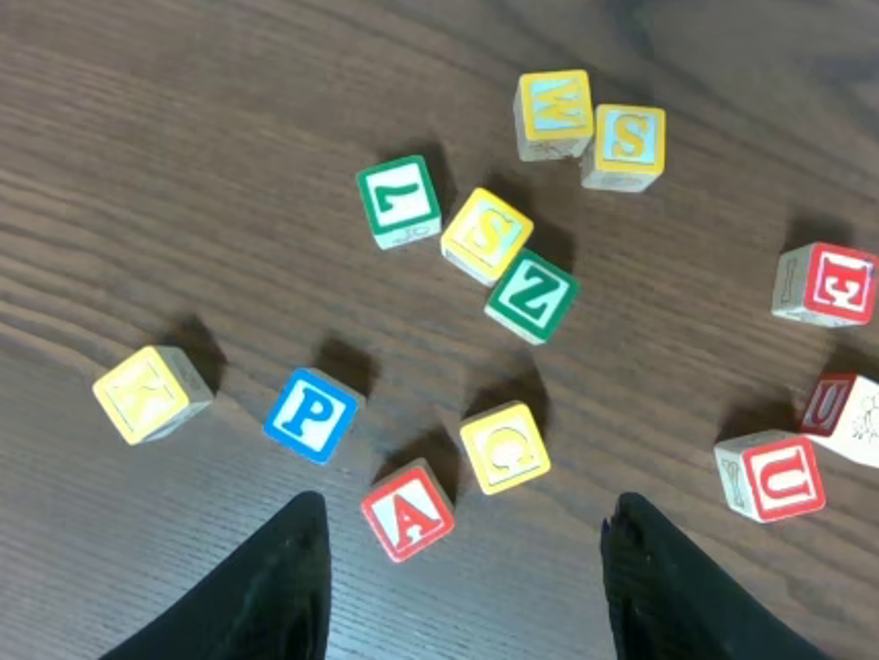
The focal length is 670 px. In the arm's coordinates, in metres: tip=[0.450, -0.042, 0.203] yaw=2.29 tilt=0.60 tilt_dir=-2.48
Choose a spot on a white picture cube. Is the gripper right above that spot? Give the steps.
White picture cube: pixel (859, 419)
Where the gripper would land: (440, 435)
Offset right in the image ≈ 0.174 m
Offset up in the image ≈ 0.009 m
Image right, in the arm's axes = (cos(yaw), sin(yaw)) = (cos(2.29), sin(2.29)) = (-0.659, 0.752)
Image up, in the arm's axes = (-sin(yaw), cos(yaw)) = (-0.752, -0.659)
Move = offset right * image right + offset up * image up = 0.174 * (-0.659, 0.752) + 0.009 * (-0.752, -0.659) = (-0.121, 0.125) m
Target = tip + move = (0.450, -0.042) + (-0.121, 0.125) = (0.329, 0.083) m
Length of the move = sqrt((-0.121)^2 + 0.125^2) = 0.174 m
Lined up (within 0.02 m)? 0.174 >= 0.02, so no
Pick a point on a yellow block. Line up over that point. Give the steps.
Yellow block: pixel (501, 436)
Where the gripper would land: (440, 435)
Offset right in the image ≈ 0.025 m
Offset up in the image ≈ 0.002 m
Image right, in the arm's axes = (cos(yaw), sin(yaw)) = (cos(2.29), sin(2.29)) = (-0.659, 0.752)
Image up, in the arm's axes = (-sin(yaw), cos(yaw)) = (-0.752, -0.659)
Move = offset right * image right + offset up * image up = 0.025 * (-0.659, 0.752) + 0.002 * (-0.752, -0.659) = (-0.018, 0.017) m
Target = tip + move = (0.450, -0.042) + (-0.018, 0.017) = (0.432, -0.025) m
Length of the move = sqrt((-0.018)^2 + 0.017^2) = 0.025 m
Lined up before the move (within 0.02 m)? 0.025 >= 0.02, so no
